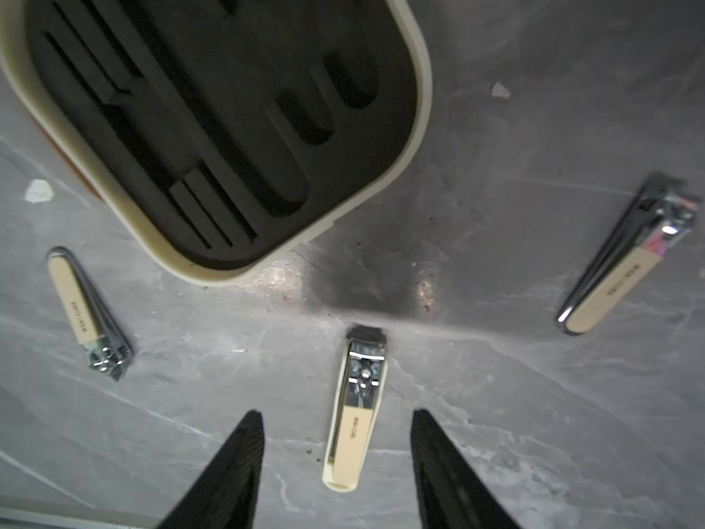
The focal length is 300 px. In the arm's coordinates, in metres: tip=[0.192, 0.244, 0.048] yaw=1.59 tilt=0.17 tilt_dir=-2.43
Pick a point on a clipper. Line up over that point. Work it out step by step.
Clipper: pixel (364, 367)
Going straight down, the gripper lands at: (333, 349)
Error right in the picture ≈ 0.014 m
Error up in the picture ≈ 0.000 m
Picture right, in the arm's axes = (cos(yaw), sin(yaw)) = (cos(1.59), sin(1.59)) = (-0.019, 1.000)
Picture up, in the arm's axes = (-sin(yaw), cos(yaw)) = (-1.000, -0.019)
Move = error right * picture right + error up * picture up = 0.014 * (-0.019, 1.000) + 0.000 * (-1.000, -0.019) = (0.000, 0.014) m
New position = tip + move = (0.192, 0.244) + (0.000, 0.014) = (0.192, 0.258) m
Length of the move = sqrt(0.000^2 + 0.014^2) = 0.014 m
Lined up to begin with (within 0.02 m)? 0.014 < 0.02, so yes
